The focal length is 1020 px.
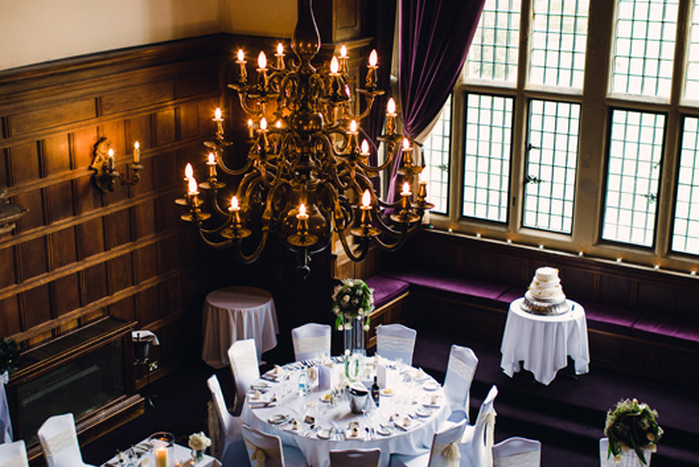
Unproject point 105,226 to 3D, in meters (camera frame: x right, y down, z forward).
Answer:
(-2.38, -0.06, 9.91)

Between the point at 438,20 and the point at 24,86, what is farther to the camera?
the point at 438,20

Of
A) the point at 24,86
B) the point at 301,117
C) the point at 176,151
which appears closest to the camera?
the point at 301,117

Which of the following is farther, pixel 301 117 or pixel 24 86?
pixel 24 86

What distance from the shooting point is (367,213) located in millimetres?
6061

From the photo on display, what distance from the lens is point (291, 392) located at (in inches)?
350

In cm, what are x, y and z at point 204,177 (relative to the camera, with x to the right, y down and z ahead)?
(-159, -60, 1112)

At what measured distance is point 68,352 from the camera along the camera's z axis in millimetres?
9330

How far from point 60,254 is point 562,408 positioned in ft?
16.4

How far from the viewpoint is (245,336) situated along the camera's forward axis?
10.7 meters

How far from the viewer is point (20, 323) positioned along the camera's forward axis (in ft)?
30.2

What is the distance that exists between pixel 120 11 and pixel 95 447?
13.7ft

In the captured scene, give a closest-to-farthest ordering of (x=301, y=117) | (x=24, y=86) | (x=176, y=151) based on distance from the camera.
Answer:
(x=301, y=117) → (x=24, y=86) → (x=176, y=151)

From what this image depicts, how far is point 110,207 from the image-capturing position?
389 inches

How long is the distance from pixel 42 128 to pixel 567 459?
561 centimetres

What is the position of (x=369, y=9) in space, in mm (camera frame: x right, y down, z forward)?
(212, -2405, 11046)

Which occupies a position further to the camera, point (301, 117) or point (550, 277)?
point (550, 277)

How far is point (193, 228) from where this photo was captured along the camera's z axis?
10.9m

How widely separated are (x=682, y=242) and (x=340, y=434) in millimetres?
4434

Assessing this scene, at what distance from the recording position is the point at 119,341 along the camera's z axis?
9946 millimetres

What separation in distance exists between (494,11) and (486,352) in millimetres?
3682

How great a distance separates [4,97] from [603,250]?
6197mm

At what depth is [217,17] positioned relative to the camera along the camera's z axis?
11028mm
